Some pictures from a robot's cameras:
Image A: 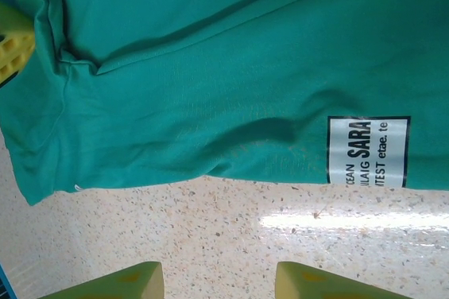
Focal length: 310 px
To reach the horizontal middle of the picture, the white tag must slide left.
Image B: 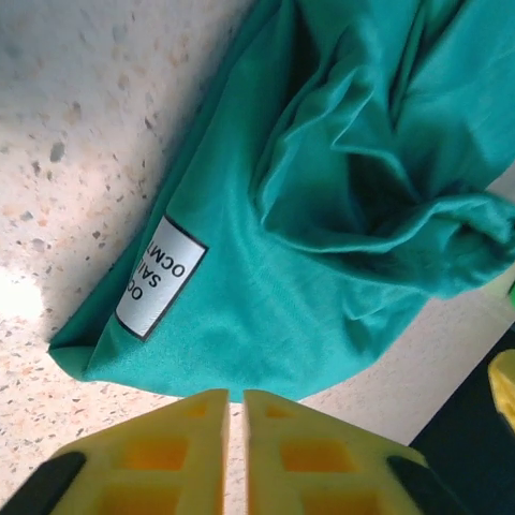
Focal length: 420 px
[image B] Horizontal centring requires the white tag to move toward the right.
